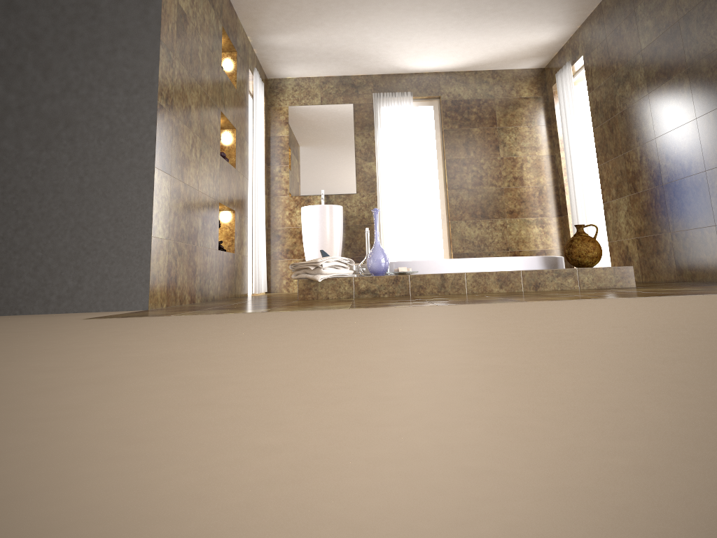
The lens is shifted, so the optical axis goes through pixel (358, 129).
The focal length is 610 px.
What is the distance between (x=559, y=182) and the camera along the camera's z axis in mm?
6917

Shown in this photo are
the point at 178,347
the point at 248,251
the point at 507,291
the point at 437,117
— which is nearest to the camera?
the point at 178,347

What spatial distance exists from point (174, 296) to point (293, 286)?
3417 mm

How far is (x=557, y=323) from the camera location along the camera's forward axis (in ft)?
4.18

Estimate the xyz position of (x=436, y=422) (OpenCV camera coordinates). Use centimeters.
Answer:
(6, 22, 45)

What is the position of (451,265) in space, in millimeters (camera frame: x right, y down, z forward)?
(578, 841, 3740)

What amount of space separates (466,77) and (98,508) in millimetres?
7166

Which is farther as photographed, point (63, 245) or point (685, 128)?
point (685, 128)

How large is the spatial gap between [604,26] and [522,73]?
1.82 metres

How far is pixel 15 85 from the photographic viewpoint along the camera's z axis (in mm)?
3260

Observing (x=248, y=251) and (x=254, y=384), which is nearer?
(x=254, y=384)

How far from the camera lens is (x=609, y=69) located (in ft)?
17.8

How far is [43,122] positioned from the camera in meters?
3.21

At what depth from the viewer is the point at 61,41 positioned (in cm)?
332

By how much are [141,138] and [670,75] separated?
3.63 meters

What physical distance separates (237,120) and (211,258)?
1.46 m

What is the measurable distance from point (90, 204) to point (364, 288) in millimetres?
1590

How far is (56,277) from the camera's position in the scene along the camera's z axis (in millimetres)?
3015

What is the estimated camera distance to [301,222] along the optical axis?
6.87m

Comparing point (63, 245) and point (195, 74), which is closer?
point (63, 245)

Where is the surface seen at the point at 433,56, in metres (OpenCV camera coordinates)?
(0.84, -0.82, 6.77)

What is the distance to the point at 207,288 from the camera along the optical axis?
162 inches

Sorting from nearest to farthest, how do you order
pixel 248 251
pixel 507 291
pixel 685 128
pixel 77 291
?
pixel 77 291 → pixel 507 291 → pixel 685 128 → pixel 248 251
